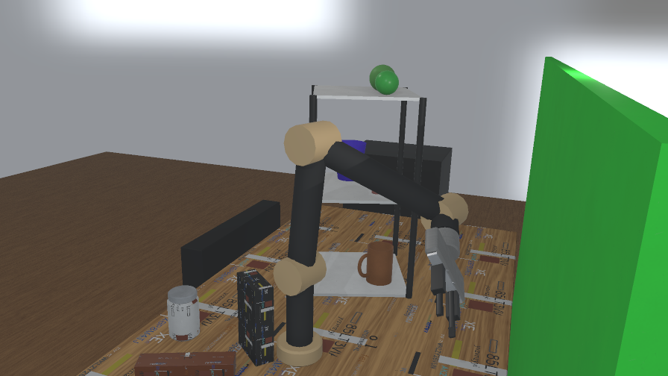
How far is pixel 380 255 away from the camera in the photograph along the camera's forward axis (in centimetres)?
135.5

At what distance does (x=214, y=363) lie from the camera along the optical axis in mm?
985

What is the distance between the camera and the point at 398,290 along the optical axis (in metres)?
1.355

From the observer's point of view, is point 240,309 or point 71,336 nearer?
point 240,309

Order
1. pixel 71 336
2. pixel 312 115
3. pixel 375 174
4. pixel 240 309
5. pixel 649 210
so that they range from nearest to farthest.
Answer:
pixel 649 210 < pixel 375 174 < pixel 240 309 < pixel 312 115 < pixel 71 336

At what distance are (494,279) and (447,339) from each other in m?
0.370

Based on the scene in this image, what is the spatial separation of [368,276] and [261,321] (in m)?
0.436

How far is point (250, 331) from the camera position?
1.041m

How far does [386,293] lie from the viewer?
133.8cm

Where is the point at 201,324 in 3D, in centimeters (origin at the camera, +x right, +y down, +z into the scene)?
(-30.1, 31.1, 118.3)

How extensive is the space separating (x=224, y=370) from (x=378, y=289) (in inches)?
19.57

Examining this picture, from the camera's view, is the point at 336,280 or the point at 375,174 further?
the point at 336,280

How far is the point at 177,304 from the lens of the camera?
3.576 feet

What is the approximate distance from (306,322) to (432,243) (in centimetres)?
30.8

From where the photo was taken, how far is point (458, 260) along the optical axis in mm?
1570

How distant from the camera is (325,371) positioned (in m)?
1.027

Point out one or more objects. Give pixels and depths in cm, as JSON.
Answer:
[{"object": "jar", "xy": [183, 313], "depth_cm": 109.3}, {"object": "box", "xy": [186, 364], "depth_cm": 98.0}, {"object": "ball", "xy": [387, 82], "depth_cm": 120.6}, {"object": "mug", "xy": [378, 263], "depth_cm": 136.2}]

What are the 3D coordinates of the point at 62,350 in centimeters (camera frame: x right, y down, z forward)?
(-129.7, 77.4, 248.1)
